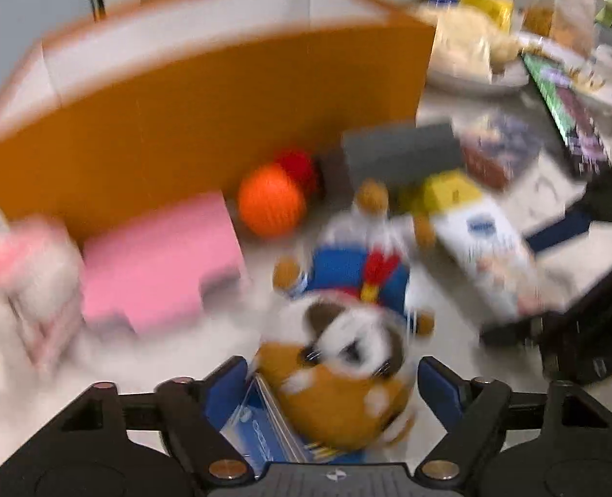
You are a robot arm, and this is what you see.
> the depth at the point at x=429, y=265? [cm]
21.5
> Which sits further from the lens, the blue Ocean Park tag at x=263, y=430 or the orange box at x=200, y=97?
orange box
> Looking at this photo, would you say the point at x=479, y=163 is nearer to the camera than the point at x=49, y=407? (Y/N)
N
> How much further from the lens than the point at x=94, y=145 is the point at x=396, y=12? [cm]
4.6
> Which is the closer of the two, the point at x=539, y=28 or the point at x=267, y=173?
point at x=267, y=173
